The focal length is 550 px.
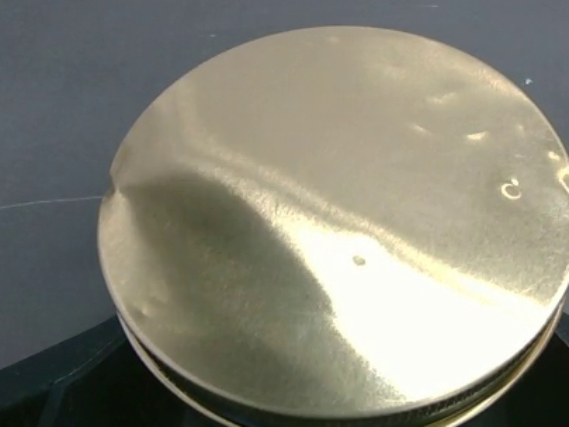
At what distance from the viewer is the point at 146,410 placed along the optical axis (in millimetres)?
114

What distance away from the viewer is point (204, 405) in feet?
0.270

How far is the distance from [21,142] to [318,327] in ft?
0.519

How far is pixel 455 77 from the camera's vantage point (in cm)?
10.3

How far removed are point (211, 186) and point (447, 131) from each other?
0.042 meters

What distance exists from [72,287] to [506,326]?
0.129m

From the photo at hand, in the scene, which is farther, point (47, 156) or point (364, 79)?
point (47, 156)

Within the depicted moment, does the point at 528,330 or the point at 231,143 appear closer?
the point at 528,330

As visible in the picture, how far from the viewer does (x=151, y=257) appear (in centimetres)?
8.9

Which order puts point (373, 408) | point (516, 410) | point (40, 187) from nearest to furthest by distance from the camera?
1. point (373, 408)
2. point (516, 410)
3. point (40, 187)

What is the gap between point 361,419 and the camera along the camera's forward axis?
73 mm

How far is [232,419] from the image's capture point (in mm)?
81

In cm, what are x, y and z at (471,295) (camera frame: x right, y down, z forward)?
(2.8, 1.2, 7.9)

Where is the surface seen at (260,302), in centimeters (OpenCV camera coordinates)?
(-0.3, 1.3, 8.2)

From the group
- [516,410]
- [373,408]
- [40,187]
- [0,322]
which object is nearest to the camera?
[373,408]

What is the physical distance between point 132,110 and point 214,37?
46 mm

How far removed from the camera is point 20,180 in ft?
0.621

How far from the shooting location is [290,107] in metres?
0.103

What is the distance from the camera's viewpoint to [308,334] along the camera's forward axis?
0.079m

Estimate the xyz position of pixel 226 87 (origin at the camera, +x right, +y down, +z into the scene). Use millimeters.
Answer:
(-11, -24, 108)

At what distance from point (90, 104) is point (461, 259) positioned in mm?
164

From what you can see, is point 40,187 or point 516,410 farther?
point 40,187
